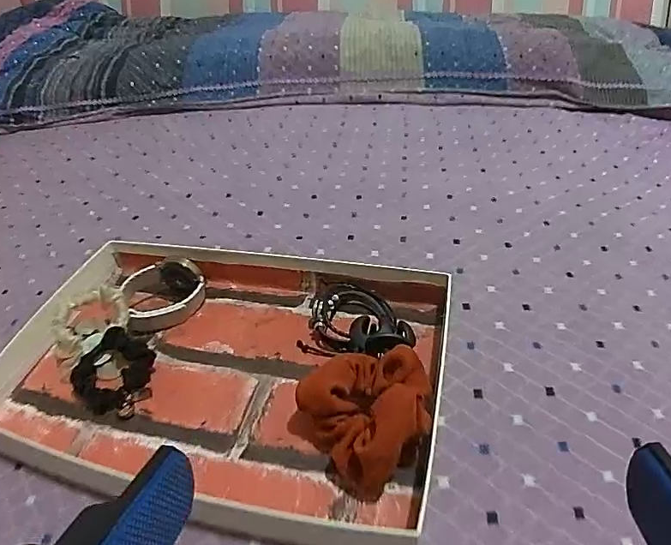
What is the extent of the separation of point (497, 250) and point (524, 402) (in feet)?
0.674

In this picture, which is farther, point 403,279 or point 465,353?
point 403,279

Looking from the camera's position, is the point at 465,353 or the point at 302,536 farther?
the point at 465,353

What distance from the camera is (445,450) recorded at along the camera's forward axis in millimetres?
317

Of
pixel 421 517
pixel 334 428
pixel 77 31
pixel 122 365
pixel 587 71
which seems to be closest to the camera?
pixel 421 517

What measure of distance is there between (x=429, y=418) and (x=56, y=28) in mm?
1581

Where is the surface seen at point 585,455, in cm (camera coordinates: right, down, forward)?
(15.8, 11.7, 29.7)

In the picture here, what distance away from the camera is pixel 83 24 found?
4.469 ft

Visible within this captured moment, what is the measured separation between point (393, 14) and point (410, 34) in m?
0.299

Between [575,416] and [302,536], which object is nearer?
[302,536]

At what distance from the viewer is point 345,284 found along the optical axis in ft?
1.466

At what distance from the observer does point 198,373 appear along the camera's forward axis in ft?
1.256

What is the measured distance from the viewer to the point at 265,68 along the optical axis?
100.2 cm

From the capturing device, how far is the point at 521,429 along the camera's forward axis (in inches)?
12.70

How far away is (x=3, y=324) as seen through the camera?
447 mm

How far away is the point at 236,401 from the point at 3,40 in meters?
1.445

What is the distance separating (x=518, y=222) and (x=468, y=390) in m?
0.268

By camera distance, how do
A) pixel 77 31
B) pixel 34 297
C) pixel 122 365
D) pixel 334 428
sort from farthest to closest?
pixel 77 31 > pixel 34 297 > pixel 122 365 > pixel 334 428

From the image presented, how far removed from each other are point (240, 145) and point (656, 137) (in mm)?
745

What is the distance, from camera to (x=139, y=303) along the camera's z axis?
18.14 inches

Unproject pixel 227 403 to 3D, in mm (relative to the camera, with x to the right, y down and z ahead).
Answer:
(-76, 89, 356)

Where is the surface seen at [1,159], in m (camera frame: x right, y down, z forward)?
(-0.675, -0.230, 0.892)

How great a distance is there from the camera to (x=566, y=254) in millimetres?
498
